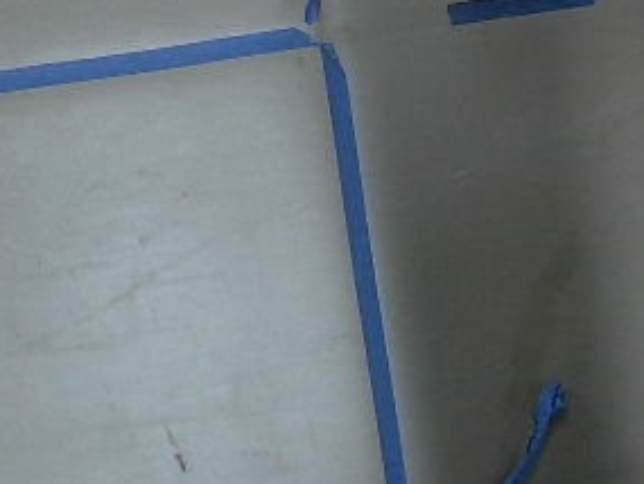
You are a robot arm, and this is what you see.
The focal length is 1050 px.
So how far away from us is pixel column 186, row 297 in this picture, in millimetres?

513

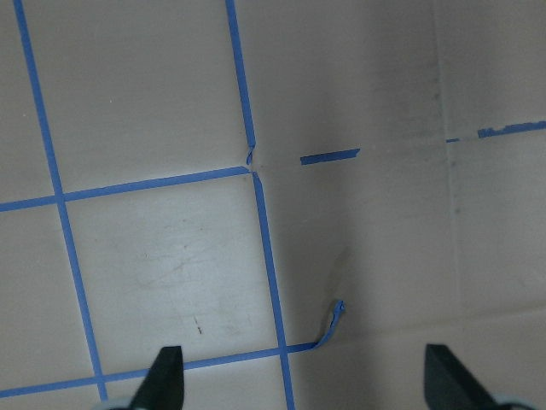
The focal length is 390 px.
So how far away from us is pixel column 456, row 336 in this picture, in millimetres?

527

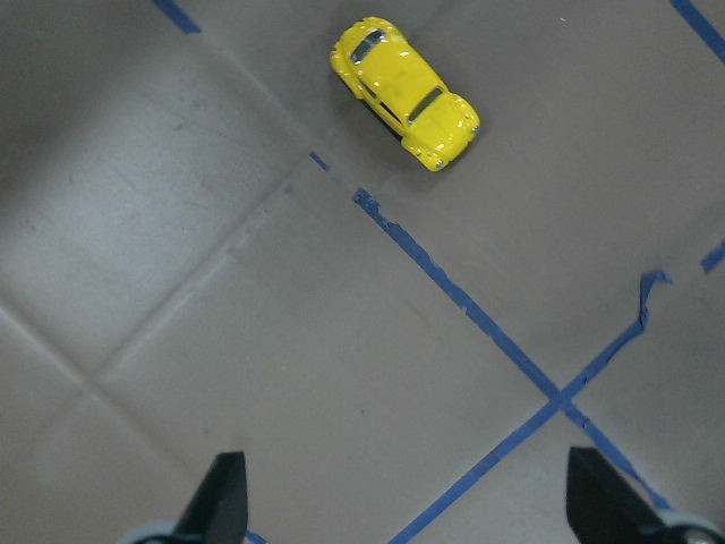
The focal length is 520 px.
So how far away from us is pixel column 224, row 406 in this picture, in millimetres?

390

